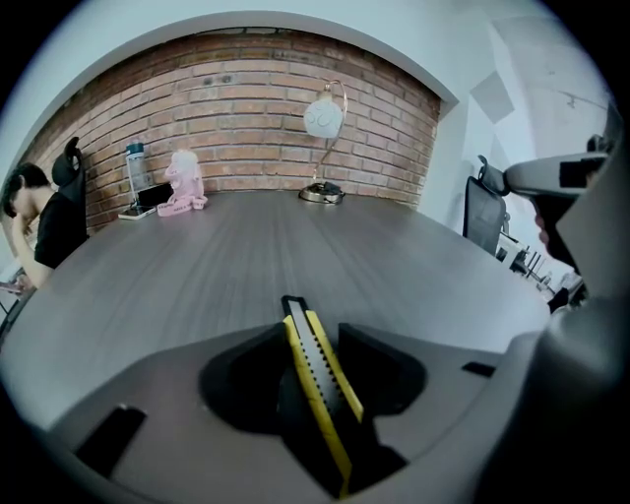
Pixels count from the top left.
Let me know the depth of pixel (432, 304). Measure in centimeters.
about 14.2 cm

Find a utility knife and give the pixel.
(315, 369)

